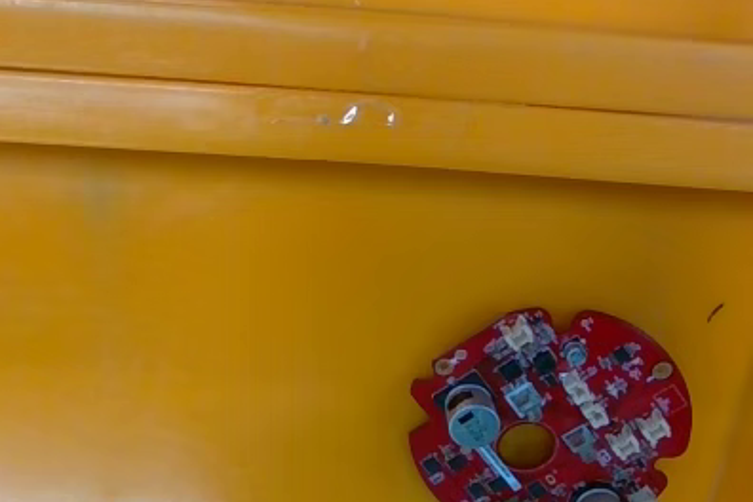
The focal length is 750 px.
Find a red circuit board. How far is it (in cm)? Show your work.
Location: (548, 426)
Opposite edges: (411, 431), (691, 431)
Size in the image = 691 − 411 = 280 px
Real size ≈ 9.3 cm
Depth = focal length × real size / size in the image = 750 × 9.3 / 280 = 24.9 cm
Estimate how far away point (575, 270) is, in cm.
24.1
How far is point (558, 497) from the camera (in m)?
0.260
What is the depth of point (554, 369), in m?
0.243
